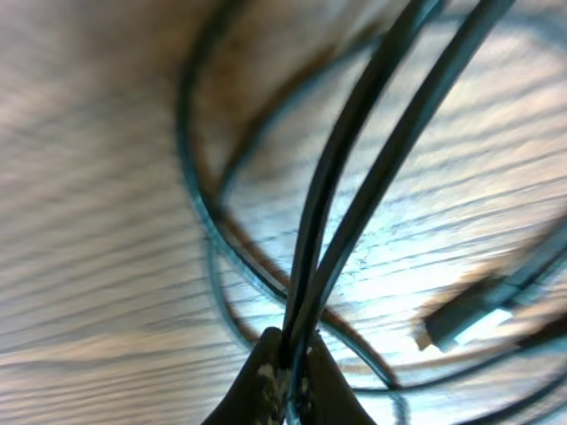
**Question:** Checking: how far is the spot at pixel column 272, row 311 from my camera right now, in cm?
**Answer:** around 14.4 centimetres

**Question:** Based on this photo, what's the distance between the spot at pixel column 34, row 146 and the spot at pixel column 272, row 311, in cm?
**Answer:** around 9.3 centimetres

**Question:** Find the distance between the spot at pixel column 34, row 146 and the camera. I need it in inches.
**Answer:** around 4.4 inches

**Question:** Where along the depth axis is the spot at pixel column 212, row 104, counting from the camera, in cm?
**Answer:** around 10.6 centimetres

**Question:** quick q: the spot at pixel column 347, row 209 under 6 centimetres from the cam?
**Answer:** no

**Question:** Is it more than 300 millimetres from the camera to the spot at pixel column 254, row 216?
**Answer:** no

